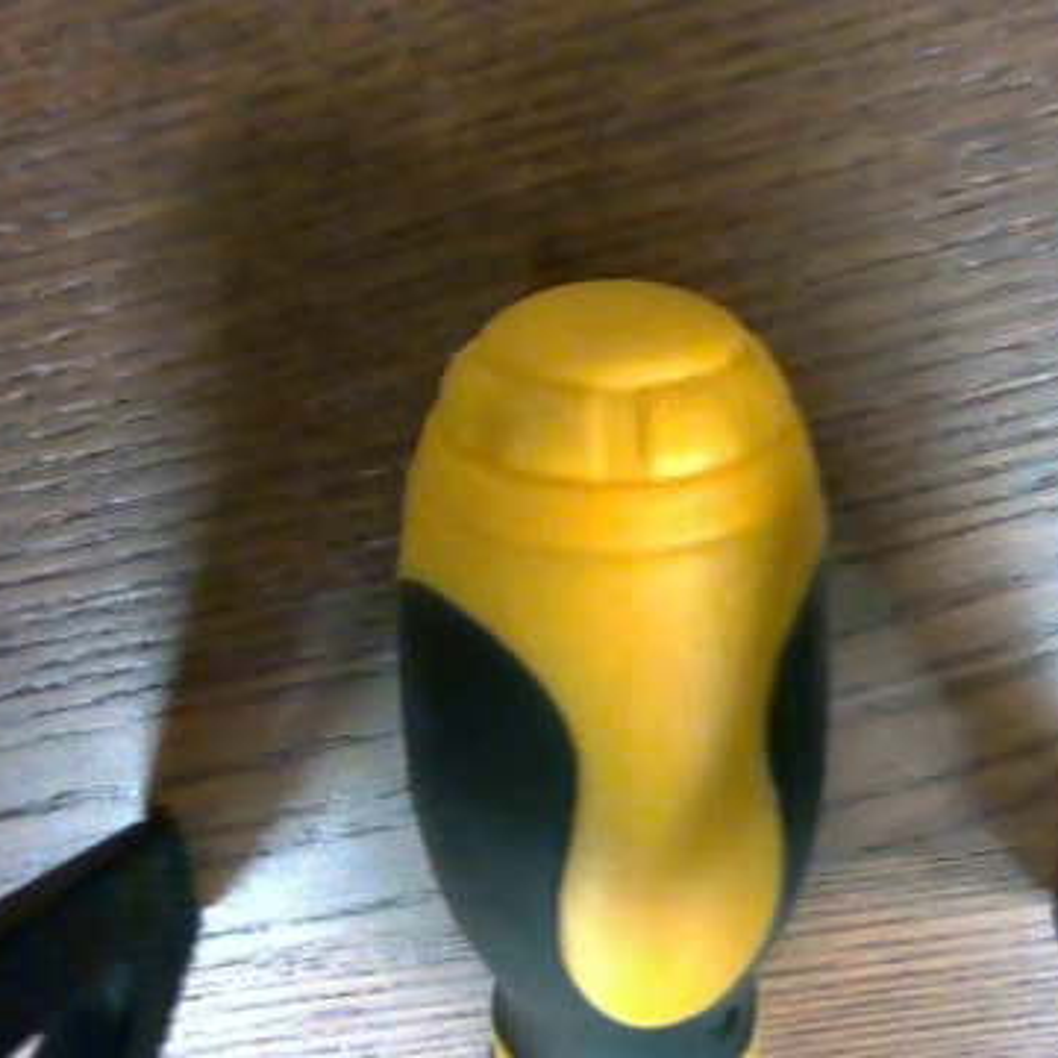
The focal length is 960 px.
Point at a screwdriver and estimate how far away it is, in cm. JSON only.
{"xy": [615, 518], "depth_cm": 5.2}
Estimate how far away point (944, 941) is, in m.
0.103
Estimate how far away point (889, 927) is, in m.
0.102
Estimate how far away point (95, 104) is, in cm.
6.8
